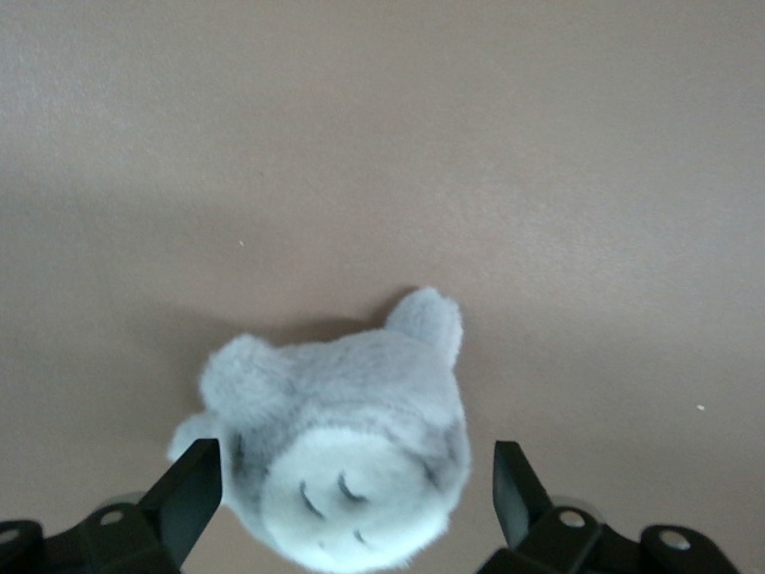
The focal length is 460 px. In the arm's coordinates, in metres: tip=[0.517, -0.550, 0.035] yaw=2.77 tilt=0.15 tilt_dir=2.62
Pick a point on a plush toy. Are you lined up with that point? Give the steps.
Plush toy: pixel (341, 433)
Spot straight below the gripper: (357, 467)
Gap right in the image ≈ -0.007 m
Gap up in the image ≈ 0.026 m
Image right, in the arm's axes = (cos(yaw), sin(yaw)) = (cos(2.77), sin(2.77)) = (-0.932, 0.363)
Image up, in the arm's axes = (-sin(yaw), cos(yaw)) = (-0.363, -0.932)
Move = gap right × image right + gap up × image up = -0.007 × (-0.932, 0.363) + 0.026 × (-0.363, -0.932) = (-0.003, -0.027) m
New position = tip + move = (0.517, -0.550) + (-0.003, -0.027) = (0.514, -0.577) m
Length of the move = √((-0.003)² + (-0.027)²) = 0.027 m
Lined up (within 0.02 m)? 0.027 ≥ 0.02, so no
